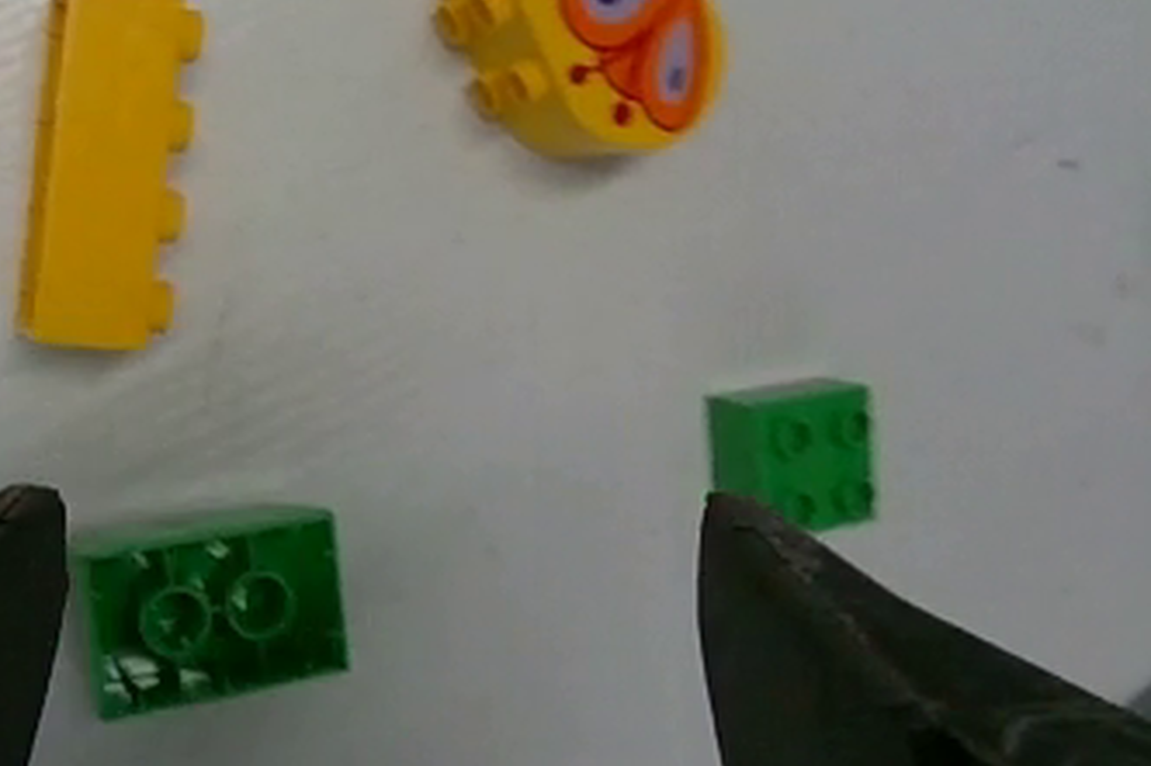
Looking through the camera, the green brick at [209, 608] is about 0.252 meters away.
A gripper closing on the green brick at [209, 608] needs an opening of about 0.046 meters.
